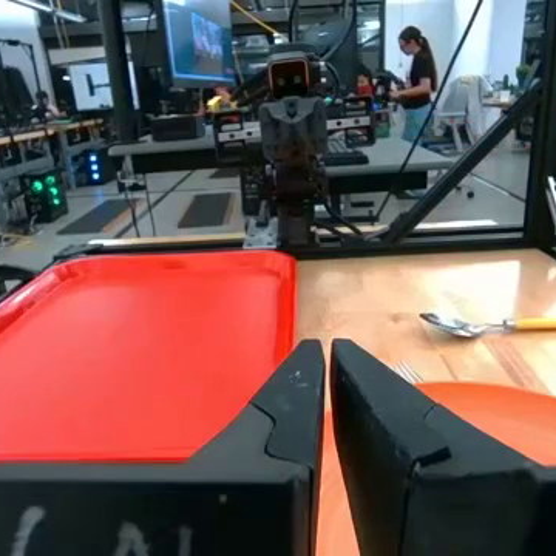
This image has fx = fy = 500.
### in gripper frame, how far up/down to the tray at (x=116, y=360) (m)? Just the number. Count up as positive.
-0.188

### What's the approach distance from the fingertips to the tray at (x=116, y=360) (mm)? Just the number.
347

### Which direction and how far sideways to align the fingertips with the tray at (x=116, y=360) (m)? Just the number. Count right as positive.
-0.176

